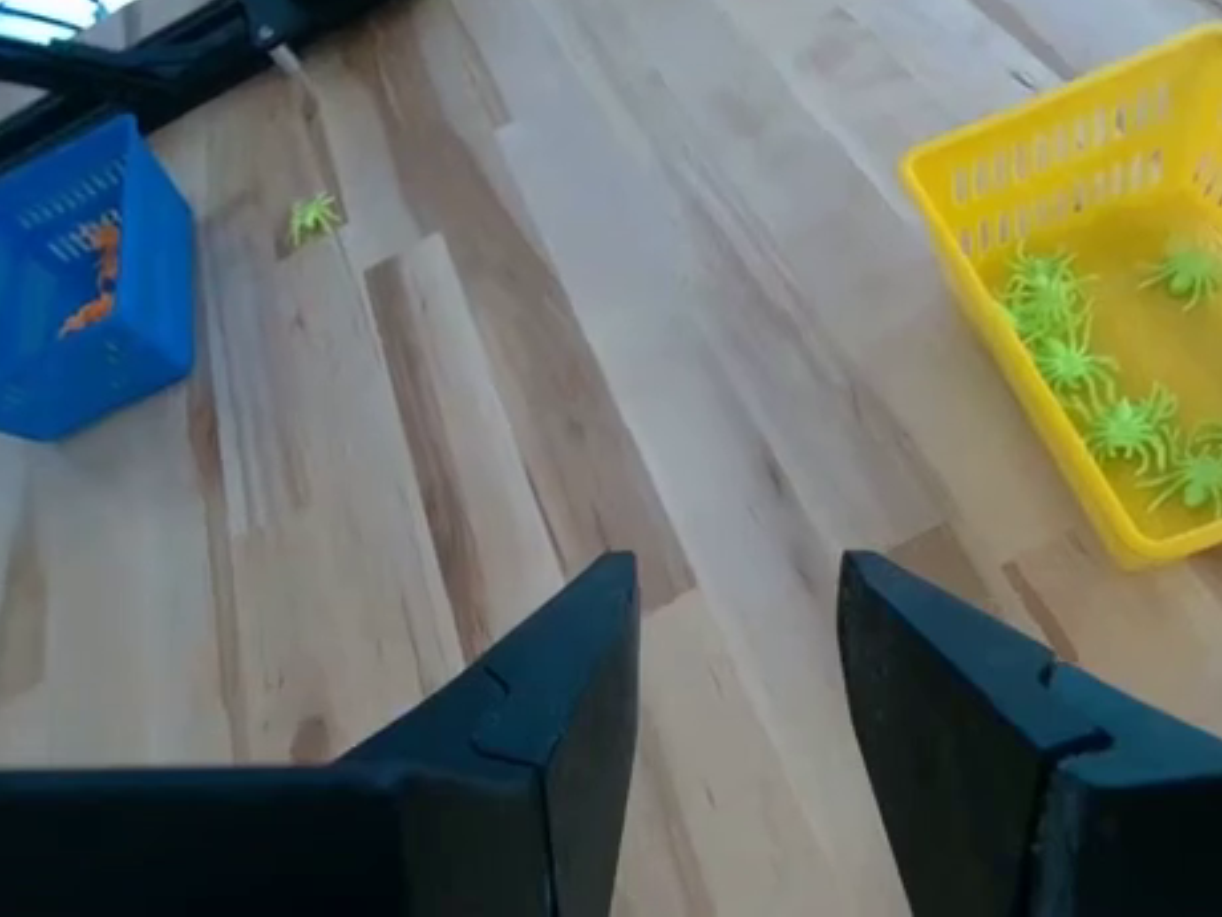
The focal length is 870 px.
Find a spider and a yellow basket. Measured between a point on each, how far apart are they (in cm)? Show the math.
Spider: at (1194, 269), depth ≈ 29.0 cm
Yellow basket: at (1188, 144), depth ≈ 29.4 cm
Gap in the image plane ≈ 4.4 cm
Depth gap = 29.4 − 29.0 = 0.4 cm
Distance = √(gap in the image plane² + depth gap²) = √(4.4² + 0.4²) = 4.4 cm
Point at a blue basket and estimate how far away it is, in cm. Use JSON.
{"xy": [19, 381], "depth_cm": 38.2}
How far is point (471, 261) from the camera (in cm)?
40.4
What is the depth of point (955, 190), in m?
0.292
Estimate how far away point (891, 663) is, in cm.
8.8
